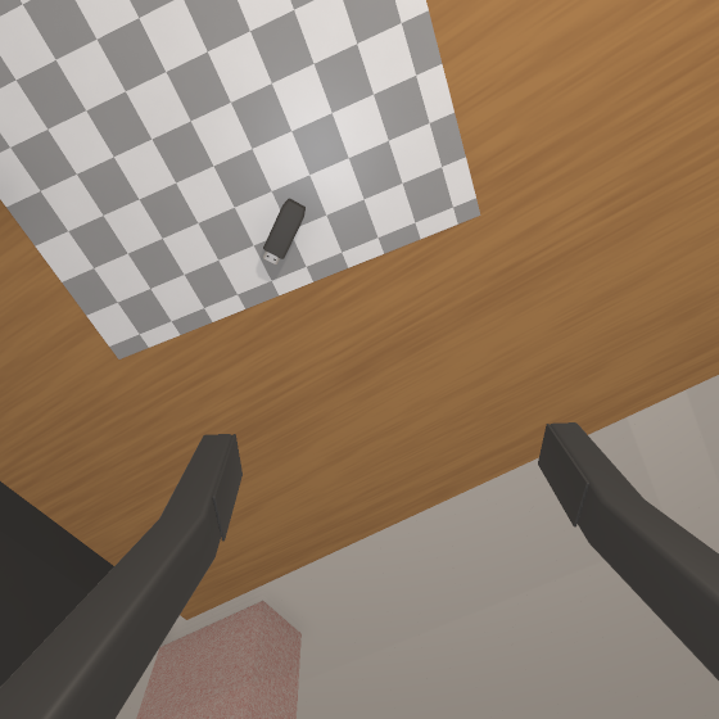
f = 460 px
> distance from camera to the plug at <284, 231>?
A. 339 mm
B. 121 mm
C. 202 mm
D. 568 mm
A.
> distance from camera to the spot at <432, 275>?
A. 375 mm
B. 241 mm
A.
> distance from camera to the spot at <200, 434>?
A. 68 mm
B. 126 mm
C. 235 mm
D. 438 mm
D.
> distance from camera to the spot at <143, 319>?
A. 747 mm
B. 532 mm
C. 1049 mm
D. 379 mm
D.
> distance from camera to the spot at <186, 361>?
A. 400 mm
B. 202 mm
A.
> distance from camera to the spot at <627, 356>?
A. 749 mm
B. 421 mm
B.
